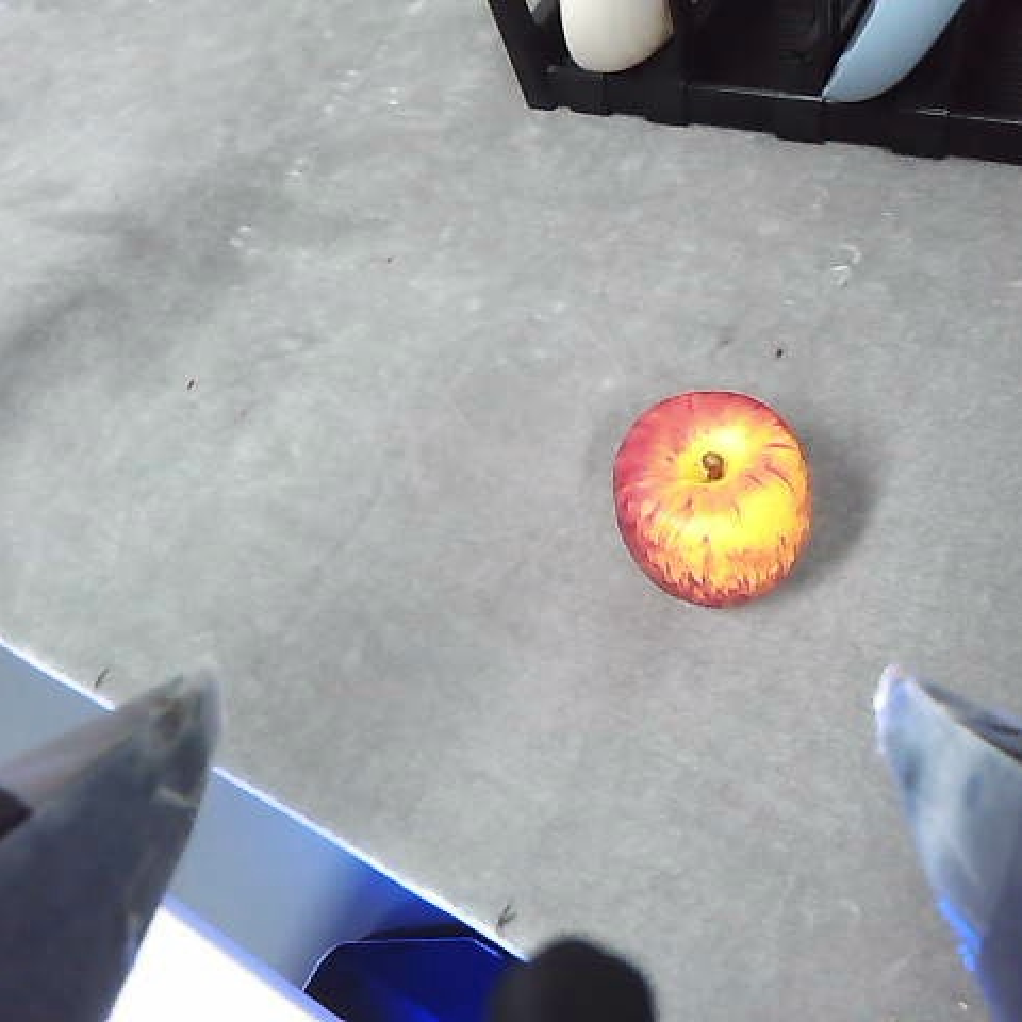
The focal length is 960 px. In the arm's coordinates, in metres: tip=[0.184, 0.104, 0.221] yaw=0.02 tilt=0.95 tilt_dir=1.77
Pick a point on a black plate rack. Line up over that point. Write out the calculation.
Black plate rack: pixel (969, 96)
Going straight down, the gripper lands at: (716, 932)
Offset right in the image: about 0.143 m
Offset up in the image: about 0.334 m
Image right, in the arm's axes = (cos(yaw), sin(yaw)) = (cos(0.02), sin(0.02)) = (1.000, 0.020)
Image up, in the arm's axes = (-sin(yaw), cos(yaw)) = (-0.020, 1.000)
Move = offset right * image right + offset up * image up = 0.143 * (1.000, 0.020) + 0.334 * (-0.020, 1.000) = (0.136, 0.337) m
New position = tip + move = (0.184, 0.104) + (0.136, 0.337) = (0.320, 0.441) m
Distance to move = sqrt(0.136^2 + 0.337^2) = 0.363 m
Already lined up (within 0.02 m)? 0.363 >= 0.02, so no
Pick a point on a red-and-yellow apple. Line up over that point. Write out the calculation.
Red-and-yellow apple: pixel (714, 495)
Going straight down, the gripper lands at: (716, 932)
Offset right in the image: about 0.016 m
Offset up in the image: about 0.122 m
Image right, in the arm's axes = (cos(yaw), sin(yaw)) = (cos(0.02), sin(0.02)) = (1.000, 0.020)
Image up, in the arm's axes = (-sin(yaw), cos(yaw)) = (-0.020, 1.000)
Move = offset right * image right + offset up * image up = 0.016 * (1.000, 0.020) + 0.122 * (-0.020, 1.000) = (0.014, 0.122) m
New position = tip + move = (0.184, 0.104) + (0.014, 0.122) = (0.198, 0.226) m
Distance to move = sqrt(0.014^2 + 0.122^2) = 0.123 m
Already lined up (within 0.02 m)? 0.123 >= 0.02, so no
